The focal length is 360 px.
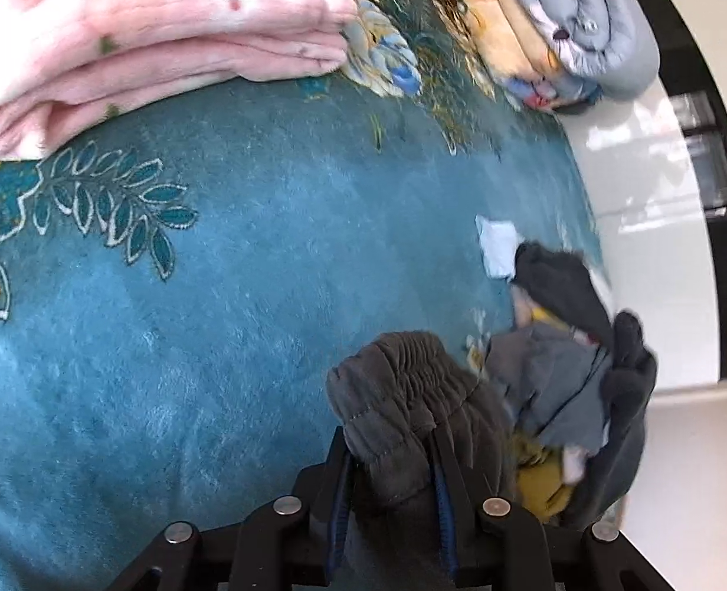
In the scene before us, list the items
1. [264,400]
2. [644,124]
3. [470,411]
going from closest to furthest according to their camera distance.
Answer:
[470,411]
[264,400]
[644,124]

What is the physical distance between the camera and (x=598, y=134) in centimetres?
127.0

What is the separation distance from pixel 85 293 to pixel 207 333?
7.2 centimetres

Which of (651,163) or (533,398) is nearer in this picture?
(533,398)

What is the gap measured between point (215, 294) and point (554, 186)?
93.0cm

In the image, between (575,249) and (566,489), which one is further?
(575,249)

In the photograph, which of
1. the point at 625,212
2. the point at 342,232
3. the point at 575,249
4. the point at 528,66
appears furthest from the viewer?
the point at 625,212

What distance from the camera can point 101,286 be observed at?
0.480ft

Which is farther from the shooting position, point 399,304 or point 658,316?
point 658,316

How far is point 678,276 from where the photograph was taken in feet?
4.14

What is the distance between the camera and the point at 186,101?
19.9cm

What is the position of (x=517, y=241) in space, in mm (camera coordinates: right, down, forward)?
(216, -81, 477)

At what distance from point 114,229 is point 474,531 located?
0.657ft

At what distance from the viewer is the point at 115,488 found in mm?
125

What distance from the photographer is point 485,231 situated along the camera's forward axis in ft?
1.49

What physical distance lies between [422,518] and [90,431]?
5.96 inches

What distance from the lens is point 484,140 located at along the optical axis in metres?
0.55

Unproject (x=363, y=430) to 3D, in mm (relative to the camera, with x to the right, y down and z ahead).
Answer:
(0, 39, 101)

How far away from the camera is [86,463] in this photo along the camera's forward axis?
0.390 ft

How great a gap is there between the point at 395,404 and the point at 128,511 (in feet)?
0.47

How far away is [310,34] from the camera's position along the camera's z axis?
0.24 metres

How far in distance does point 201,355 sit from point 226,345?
17 millimetres

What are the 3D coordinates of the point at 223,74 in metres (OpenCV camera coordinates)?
(-0.101, -0.161, 0.211)
